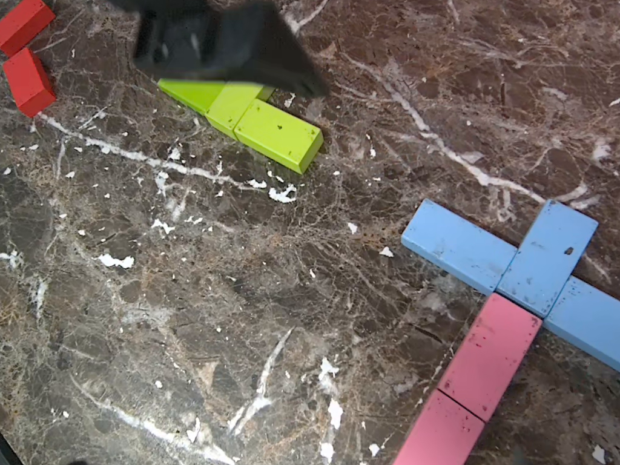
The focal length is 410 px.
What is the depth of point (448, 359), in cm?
24.1
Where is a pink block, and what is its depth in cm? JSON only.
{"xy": [477, 378], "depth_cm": 22.2}
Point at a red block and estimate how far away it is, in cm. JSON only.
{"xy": [29, 17], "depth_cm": 40.1}
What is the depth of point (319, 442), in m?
0.243
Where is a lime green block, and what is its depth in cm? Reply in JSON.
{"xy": [271, 130], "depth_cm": 29.7}
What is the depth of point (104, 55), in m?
0.382
